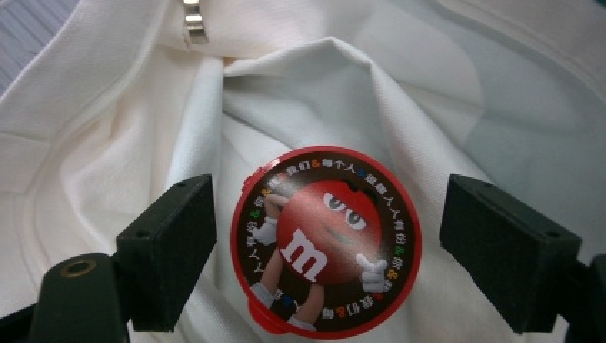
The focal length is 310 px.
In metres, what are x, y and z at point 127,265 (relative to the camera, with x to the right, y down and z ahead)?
(-0.036, 0.019, 0.063)

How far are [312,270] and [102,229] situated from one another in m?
0.097

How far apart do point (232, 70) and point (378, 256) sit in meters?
0.126

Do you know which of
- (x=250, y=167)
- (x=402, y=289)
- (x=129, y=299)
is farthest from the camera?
(x=250, y=167)

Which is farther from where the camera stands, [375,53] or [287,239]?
[375,53]

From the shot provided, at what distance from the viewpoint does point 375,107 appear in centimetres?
15.5

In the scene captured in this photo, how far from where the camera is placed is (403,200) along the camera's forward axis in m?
0.106

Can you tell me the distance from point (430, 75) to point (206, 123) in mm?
112

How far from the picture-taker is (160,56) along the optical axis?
0.530 ft

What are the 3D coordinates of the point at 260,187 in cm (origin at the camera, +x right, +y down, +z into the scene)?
(-1.4, 0.6, 10.8)

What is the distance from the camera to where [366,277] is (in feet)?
0.317

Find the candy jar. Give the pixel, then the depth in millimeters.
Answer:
(326, 242), 100 millimeters

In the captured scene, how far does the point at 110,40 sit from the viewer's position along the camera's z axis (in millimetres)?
122

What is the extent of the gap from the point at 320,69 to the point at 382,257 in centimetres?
10.0

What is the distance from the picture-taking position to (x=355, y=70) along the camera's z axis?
148 millimetres

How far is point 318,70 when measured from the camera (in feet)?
0.520

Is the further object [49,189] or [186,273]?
[49,189]

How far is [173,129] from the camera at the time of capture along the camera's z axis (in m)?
0.165
